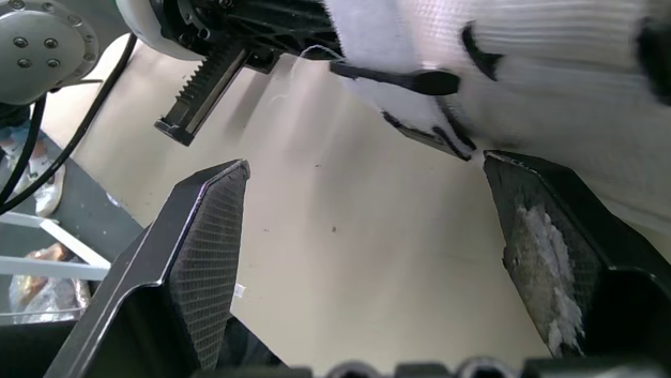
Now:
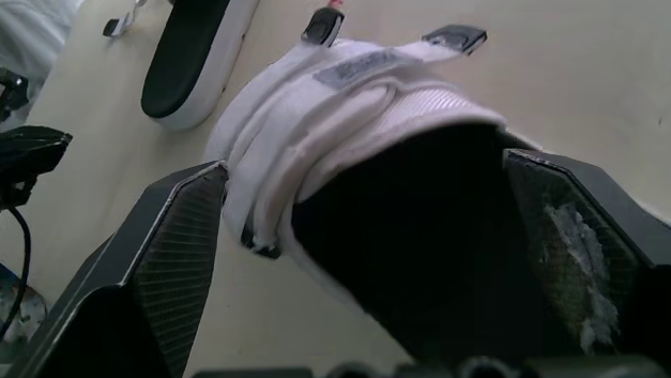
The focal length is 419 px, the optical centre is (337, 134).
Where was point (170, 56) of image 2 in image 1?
out of view
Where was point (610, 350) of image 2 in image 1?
on the gripper
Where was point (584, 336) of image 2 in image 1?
on the gripper
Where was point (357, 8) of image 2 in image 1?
out of view
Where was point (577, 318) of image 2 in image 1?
on the gripper
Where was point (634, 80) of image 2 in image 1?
out of view
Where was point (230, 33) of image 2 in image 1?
out of view
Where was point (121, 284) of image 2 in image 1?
on the gripper
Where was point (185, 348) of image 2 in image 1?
on the gripper
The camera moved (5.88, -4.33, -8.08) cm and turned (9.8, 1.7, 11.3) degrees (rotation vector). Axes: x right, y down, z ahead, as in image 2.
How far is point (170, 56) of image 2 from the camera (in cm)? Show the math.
Match in image 1: out of view, so can't triangulate
Estimated depth ≈ 33.7 cm
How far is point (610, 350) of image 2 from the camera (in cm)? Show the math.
Match in image 1: it moves with the camera, so can't triangulate
Estimated depth ≈ 6.3 cm
